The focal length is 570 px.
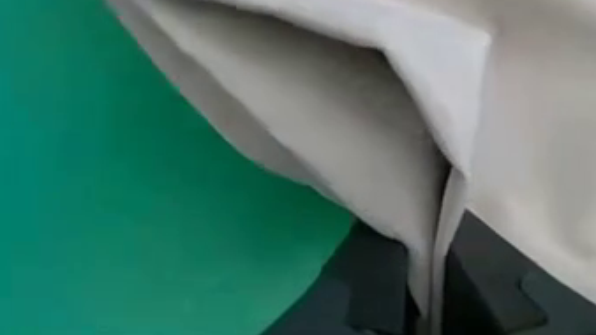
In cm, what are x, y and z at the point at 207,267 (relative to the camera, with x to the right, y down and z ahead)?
(-3.3, 3.7, 21.9)

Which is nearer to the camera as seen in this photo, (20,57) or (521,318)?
(521,318)

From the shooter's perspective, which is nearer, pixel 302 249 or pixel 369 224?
pixel 369 224

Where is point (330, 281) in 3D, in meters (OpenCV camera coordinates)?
(0.004, 0.014, 0.072)

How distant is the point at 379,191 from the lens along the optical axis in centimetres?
10.0

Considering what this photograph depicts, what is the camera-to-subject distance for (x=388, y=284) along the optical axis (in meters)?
0.070

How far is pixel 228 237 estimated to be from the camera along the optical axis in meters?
0.219

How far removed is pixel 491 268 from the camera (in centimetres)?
7.3

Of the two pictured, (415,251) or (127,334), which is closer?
(415,251)

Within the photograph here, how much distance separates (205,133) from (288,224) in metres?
0.047

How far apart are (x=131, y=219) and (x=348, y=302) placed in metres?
0.161

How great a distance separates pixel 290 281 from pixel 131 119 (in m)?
0.085

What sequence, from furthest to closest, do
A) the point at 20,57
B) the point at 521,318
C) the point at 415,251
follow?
the point at 20,57 > the point at 415,251 > the point at 521,318

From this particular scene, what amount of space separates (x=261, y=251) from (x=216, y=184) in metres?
0.031

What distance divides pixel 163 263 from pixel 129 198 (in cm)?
2.7

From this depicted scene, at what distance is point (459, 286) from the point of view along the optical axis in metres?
0.072

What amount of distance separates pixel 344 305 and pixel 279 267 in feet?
0.521

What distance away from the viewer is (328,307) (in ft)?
0.215

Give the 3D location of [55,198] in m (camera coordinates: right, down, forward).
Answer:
(-0.085, 0.011, 0.210)

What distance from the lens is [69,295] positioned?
0.704 ft

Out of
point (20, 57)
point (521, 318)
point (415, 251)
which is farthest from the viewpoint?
point (20, 57)

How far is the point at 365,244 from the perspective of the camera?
0.271 feet

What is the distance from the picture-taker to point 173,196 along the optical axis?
214 millimetres
